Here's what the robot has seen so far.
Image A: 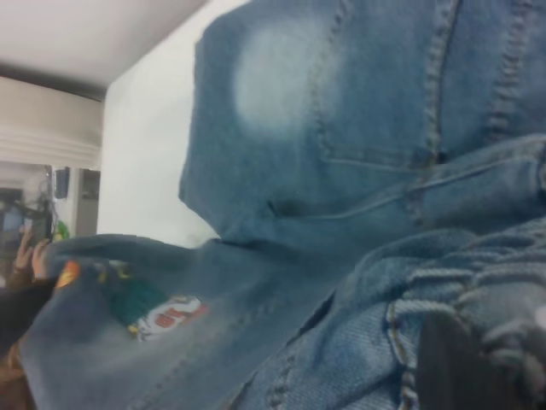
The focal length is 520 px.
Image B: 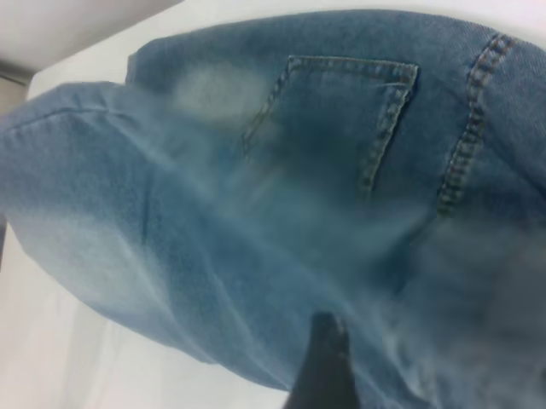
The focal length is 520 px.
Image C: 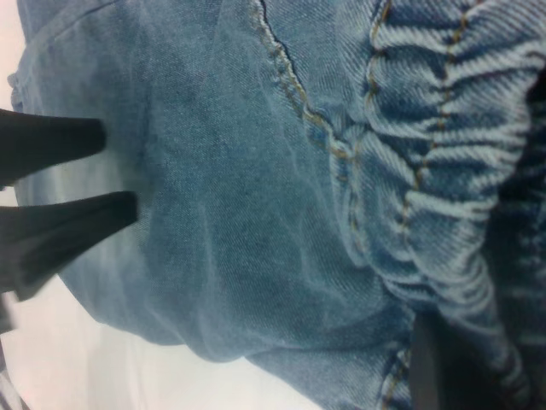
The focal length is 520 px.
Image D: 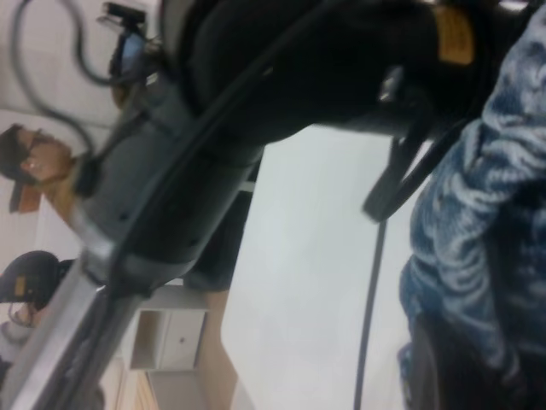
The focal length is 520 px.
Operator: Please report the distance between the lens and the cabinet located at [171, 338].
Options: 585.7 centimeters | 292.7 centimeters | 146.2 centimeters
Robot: 292.7 centimeters
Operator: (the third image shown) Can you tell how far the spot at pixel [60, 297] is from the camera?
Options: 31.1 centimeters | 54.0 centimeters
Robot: 54.0 centimeters
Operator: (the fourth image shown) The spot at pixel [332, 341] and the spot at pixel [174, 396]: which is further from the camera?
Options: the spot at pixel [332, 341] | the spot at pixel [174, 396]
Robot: the spot at pixel [174, 396]
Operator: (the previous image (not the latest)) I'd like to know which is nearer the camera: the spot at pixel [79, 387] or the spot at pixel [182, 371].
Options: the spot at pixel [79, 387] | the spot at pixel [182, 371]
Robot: the spot at pixel [182, 371]
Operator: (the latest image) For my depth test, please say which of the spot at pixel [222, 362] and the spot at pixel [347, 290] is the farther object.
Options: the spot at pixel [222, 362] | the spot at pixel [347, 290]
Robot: the spot at pixel [222, 362]
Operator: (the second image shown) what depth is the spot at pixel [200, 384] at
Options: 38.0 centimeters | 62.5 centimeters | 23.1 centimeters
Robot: 38.0 centimeters
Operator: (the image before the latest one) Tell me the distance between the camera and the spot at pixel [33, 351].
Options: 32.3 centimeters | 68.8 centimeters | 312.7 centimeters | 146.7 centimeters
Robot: 68.8 centimeters
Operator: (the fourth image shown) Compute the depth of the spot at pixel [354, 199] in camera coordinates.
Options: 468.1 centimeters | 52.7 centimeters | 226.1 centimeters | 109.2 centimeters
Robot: 52.7 centimeters
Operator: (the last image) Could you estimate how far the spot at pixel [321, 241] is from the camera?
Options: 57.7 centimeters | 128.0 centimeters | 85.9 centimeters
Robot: 57.7 centimeters
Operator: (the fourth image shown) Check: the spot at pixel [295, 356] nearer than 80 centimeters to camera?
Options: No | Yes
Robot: Yes
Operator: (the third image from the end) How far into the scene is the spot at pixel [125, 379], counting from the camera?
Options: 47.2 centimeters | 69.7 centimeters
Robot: 47.2 centimeters
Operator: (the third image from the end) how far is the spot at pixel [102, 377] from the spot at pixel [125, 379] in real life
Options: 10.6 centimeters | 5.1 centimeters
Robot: 5.1 centimeters
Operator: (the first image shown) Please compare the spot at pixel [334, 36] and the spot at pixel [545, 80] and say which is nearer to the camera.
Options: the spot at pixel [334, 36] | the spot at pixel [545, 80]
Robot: the spot at pixel [545, 80]
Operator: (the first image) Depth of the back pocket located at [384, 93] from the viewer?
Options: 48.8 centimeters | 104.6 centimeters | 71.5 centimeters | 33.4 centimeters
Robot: 33.4 centimeters
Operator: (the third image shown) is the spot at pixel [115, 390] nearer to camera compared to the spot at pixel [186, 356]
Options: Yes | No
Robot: No
